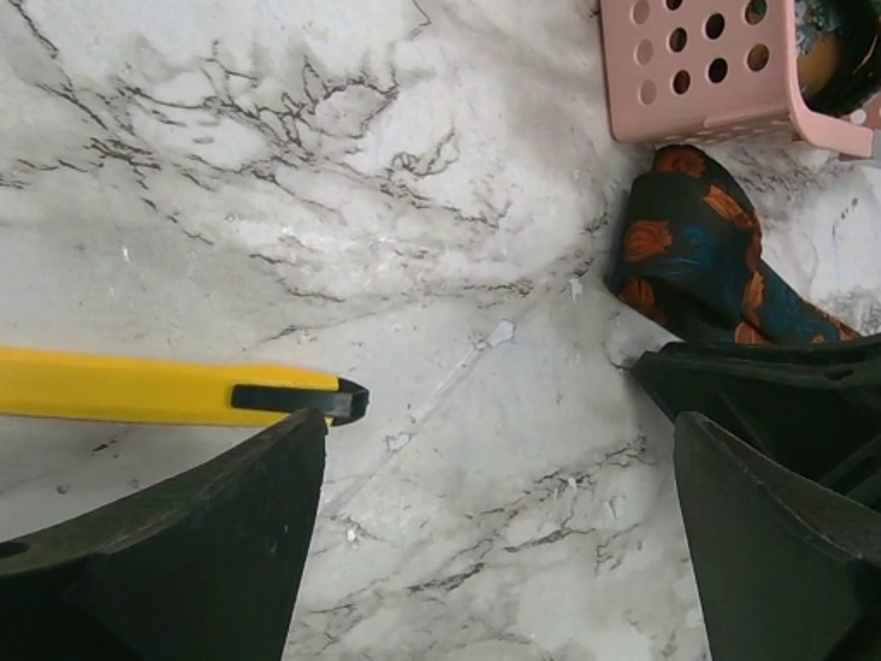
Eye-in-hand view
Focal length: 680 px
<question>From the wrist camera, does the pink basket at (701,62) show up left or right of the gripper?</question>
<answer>right</answer>
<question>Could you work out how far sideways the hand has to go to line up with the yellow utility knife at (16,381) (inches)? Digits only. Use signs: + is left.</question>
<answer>+4.0</answer>
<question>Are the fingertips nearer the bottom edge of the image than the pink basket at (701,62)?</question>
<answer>yes</answer>
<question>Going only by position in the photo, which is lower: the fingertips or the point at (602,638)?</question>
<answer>the point at (602,638)</answer>
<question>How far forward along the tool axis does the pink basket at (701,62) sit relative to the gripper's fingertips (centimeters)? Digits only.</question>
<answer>14.6</answer>
